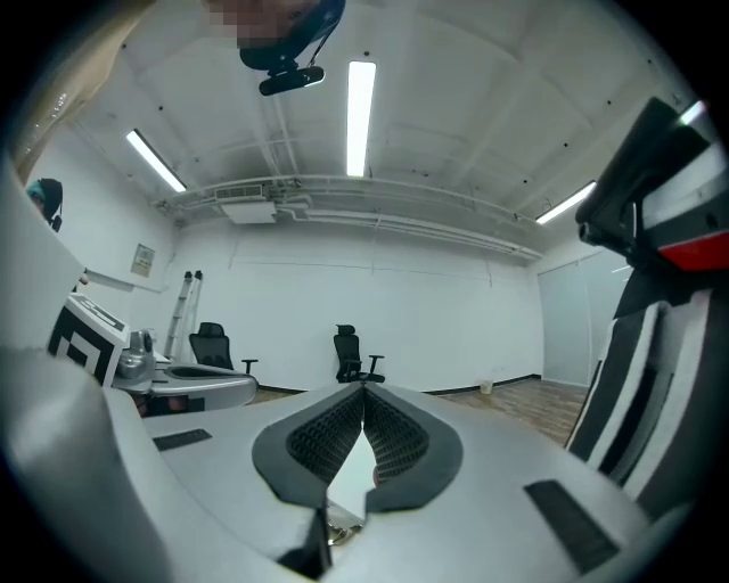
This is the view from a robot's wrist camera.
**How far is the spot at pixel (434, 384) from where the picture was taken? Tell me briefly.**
2.5m, roughly.

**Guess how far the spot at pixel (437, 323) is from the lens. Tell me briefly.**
About 2.7m from the camera.

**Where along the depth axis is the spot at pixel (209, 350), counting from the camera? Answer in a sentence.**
The spot at pixel (209, 350) sits about 1.5m away.

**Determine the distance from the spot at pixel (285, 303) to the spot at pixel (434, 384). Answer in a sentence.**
They're about 2.7m apart.

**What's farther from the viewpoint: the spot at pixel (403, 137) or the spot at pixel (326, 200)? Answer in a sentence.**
I'd go with the spot at pixel (326, 200).

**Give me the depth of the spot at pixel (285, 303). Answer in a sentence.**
It's about 2.5m away.

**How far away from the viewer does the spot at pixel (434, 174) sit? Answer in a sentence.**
That's 2.5m.

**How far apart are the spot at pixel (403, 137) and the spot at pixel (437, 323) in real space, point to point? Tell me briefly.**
2.9m

